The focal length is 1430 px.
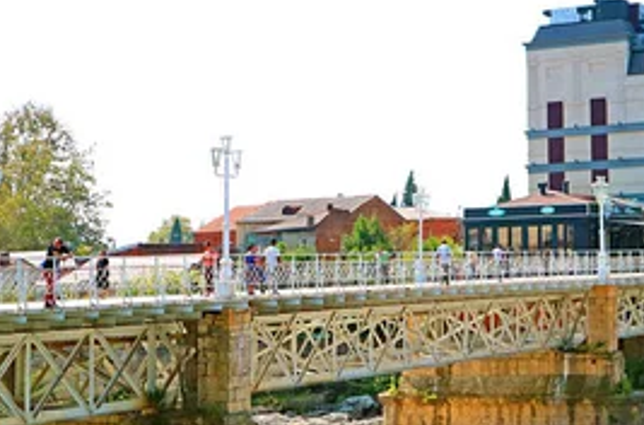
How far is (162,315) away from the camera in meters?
23.5

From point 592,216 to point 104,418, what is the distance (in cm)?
3514

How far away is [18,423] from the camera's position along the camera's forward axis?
2104 cm

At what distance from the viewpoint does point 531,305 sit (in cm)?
4217

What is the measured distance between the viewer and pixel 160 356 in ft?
83.7

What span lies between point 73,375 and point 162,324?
178 cm

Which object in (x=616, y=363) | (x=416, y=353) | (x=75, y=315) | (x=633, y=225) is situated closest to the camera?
(x=75, y=315)

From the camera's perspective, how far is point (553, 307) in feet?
138

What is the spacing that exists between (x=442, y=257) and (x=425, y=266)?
644mm

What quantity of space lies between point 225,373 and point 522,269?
17.3 meters

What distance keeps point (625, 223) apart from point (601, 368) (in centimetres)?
1865

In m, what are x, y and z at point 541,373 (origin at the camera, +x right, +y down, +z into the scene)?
(6.63, 4.84, 42.72)

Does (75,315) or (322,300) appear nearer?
(75,315)

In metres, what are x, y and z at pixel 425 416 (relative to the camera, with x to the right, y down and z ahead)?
(3.11, 6.13, 42.63)

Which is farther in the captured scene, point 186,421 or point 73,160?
point 73,160

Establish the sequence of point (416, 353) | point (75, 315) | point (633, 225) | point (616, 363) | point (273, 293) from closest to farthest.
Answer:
point (75, 315) → point (273, 293) → point (416, 353) → point (616, 363) → point (633, 225)

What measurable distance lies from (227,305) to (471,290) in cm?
1111

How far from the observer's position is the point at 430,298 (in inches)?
1307

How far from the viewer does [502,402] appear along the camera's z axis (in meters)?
42.3

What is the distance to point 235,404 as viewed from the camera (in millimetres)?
24544

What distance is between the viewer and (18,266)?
21.4 metres

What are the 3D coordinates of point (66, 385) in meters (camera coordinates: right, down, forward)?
(-3.95, 2.68, 22.33)
